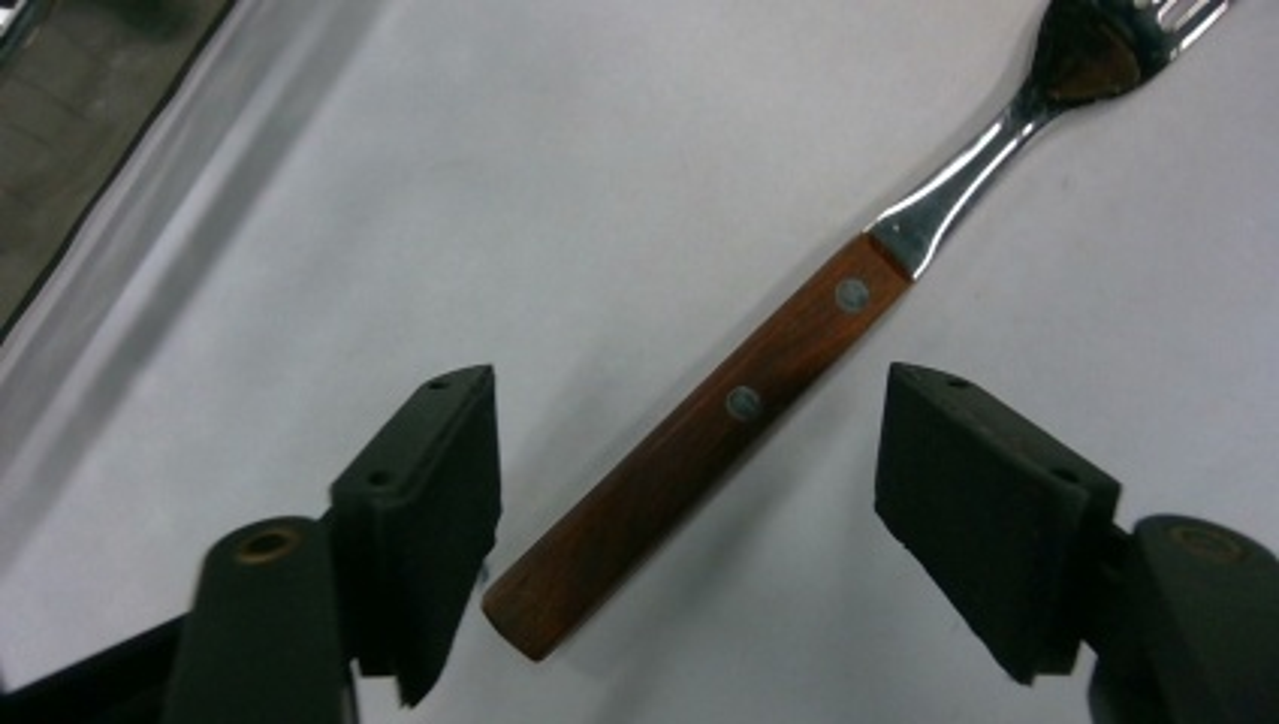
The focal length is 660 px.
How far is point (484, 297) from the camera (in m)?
0.128
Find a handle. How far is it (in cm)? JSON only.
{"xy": [574, 565], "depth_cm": 12.0}
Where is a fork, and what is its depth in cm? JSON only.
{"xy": [1111, 40], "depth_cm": 11.8}
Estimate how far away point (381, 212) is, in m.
0.129
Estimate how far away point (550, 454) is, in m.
0.127
